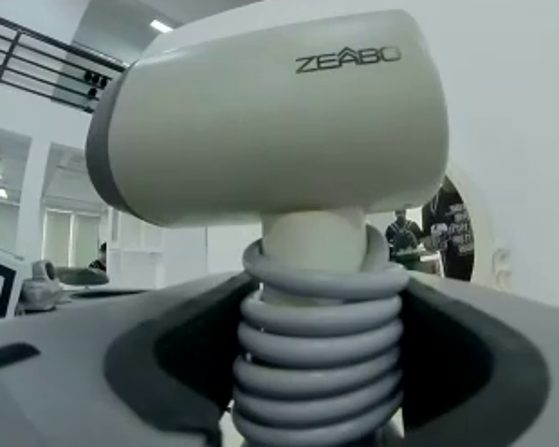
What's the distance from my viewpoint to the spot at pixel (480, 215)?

640 mm

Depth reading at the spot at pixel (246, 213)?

94 mm

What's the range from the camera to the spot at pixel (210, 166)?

83 mm

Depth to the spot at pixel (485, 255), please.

635 mm

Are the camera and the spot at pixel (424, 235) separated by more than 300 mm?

Yes

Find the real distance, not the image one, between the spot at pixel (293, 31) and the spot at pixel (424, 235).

828 mm

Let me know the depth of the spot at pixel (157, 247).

1450 mm

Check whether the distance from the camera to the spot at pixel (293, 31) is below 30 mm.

No

